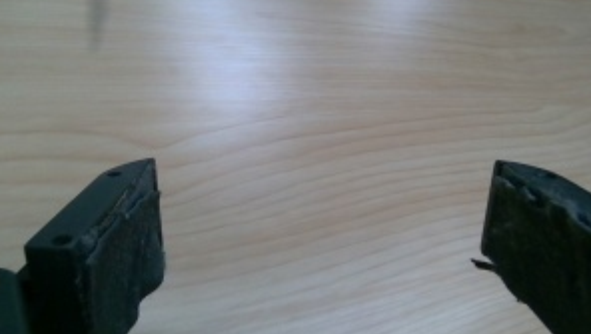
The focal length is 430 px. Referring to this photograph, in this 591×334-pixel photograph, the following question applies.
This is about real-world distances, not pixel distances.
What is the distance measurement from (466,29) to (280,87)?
0.565 ft

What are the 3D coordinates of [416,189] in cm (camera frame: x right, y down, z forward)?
(4.9, 0.9, 17.8)

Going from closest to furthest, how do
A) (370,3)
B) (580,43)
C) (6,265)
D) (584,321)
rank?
(584,321) → (6,265) → (370,3) → (580,43)

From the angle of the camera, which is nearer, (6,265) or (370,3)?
(6,265)

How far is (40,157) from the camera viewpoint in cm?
14.3

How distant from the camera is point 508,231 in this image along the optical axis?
3.65 inches

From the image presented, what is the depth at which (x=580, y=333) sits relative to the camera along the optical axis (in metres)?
0.075

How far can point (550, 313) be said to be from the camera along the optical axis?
82 mm

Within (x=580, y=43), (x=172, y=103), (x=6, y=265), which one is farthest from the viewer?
(x=580, y=43)

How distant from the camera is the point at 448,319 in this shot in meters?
0.138

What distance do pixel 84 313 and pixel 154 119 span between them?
0.118 meters

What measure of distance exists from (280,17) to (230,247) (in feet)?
0.534

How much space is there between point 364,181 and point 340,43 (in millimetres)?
107

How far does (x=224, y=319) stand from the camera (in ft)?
0.395

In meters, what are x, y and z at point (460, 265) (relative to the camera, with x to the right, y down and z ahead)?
(0.059, 0.035, 0.155)

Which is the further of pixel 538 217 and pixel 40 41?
pixel 40 41

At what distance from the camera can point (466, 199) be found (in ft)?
0.594

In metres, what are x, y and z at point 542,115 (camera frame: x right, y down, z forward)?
(0.137, -0.029, 0.246)

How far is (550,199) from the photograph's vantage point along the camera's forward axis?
8.1cm

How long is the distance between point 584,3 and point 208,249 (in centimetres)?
44.5

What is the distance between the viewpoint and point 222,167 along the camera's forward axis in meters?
0.161

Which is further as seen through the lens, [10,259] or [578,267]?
[10,259]

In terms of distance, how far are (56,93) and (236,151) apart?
75mm
